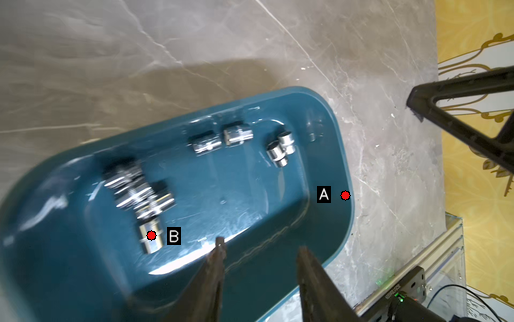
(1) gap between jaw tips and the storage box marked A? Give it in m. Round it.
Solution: About 0.14 m
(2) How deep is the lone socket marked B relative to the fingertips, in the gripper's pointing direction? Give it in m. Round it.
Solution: About 0.05 m
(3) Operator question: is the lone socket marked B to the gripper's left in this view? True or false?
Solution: True
